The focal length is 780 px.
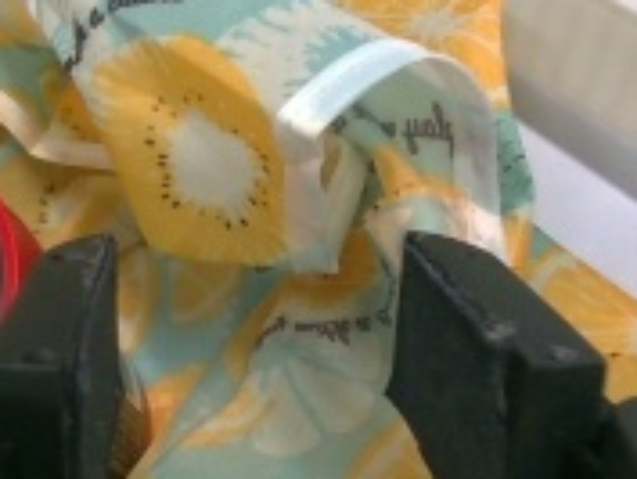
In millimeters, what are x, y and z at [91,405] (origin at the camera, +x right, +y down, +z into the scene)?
(-24, 18, 80)

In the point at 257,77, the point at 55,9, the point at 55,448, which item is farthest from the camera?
the point at 55,9

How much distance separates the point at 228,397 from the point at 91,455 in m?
0.06

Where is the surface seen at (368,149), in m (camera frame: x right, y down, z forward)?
(0.008, -0.015, 0.134)

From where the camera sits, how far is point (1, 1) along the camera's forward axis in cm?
19.6

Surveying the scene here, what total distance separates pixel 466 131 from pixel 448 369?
0.171 feet

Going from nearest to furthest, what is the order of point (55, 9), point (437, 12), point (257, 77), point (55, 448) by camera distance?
point (55, 448)
point (257, 77)
point (55, 9)
point (437, 12)

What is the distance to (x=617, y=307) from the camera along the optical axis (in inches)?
6.42

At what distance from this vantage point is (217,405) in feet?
0.44

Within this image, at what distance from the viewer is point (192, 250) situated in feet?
0.45

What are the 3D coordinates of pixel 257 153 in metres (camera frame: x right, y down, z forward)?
(-0.009, -0.013, 0.117)

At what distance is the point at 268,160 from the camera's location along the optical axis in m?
0.12

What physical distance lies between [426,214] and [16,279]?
2.61 inches

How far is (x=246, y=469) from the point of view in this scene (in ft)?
0.41

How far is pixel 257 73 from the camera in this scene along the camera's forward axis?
0.364ft

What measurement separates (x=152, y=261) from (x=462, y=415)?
118 mm

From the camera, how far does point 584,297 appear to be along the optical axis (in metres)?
0.17

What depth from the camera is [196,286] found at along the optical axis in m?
0.18

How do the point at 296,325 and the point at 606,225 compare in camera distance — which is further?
the point at 606,225

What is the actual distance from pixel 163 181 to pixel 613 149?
11.9 centimetres

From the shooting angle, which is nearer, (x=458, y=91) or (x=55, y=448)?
(x=55, y=448)

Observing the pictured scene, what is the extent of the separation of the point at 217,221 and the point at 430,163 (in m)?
0.04

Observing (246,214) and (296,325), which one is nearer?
(246,214)
